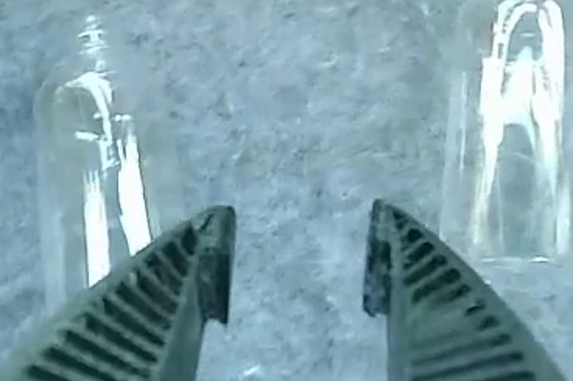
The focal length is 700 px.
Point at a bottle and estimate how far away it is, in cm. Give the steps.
Position in the image: (108, 170)
Endpoints: (39, 165), (174, 153)
Size in the image = sqrt((174 - 39)^2 + (165 - 153)^2) = 136 px
Physical size: about 4.6 cm
Depth = focal length * physical size / size in the image = 700 * 4.6 / 136 = 23.7 cm
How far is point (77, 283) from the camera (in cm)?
22.2
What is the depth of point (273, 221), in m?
0.225
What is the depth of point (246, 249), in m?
0.222
